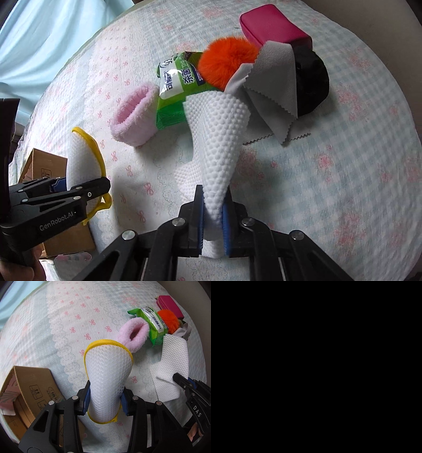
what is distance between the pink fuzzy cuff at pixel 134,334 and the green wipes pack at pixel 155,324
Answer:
Around 5.1cm.
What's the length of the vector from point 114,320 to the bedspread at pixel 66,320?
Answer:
Around 11.8cm.
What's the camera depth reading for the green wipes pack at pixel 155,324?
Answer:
Around 12.2cm.
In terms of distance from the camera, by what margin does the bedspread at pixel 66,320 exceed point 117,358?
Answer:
Around 8.7cm.
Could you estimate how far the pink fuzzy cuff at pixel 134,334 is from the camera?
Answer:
Around 13.0cm.
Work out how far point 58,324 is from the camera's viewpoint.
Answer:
Around 16.4cm.
